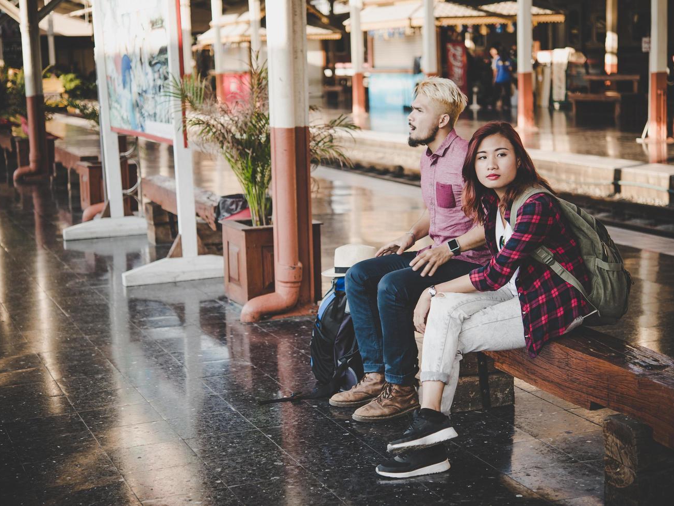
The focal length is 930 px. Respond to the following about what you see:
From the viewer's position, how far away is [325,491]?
3.08 meters

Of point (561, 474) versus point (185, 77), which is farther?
point (185, 77)

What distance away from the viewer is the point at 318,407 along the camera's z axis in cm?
390

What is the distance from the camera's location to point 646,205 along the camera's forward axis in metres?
9.61

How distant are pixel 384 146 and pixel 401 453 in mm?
12114

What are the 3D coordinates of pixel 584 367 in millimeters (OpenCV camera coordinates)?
(783, 361, 2941)

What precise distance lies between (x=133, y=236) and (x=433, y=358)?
18.4ft

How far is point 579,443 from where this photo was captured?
11.2ft

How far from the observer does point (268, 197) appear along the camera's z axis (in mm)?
5886

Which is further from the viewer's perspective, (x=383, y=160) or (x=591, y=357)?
(x=383, y=160)

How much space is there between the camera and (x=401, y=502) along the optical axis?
2.99 m

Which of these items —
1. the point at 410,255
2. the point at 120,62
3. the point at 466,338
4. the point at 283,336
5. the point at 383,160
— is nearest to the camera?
the point at 466,338

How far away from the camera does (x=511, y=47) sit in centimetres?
2806

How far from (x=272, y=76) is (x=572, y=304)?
2.75m

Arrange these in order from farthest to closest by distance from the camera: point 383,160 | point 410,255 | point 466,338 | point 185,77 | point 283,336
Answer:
point 383,160
point 185,77
point 283,336
point 410,255
point 466,338

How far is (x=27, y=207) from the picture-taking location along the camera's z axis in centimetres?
1047

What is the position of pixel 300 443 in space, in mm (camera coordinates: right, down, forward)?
(-138, 716, 3509)

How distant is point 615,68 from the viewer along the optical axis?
21664 mm

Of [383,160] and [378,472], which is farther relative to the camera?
[383,160]

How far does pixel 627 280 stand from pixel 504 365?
21.9 inches

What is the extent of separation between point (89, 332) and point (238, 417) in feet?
5.77

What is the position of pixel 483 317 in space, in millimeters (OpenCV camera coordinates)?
(509, 222, 3220)

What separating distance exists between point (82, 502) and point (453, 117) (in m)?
1.99
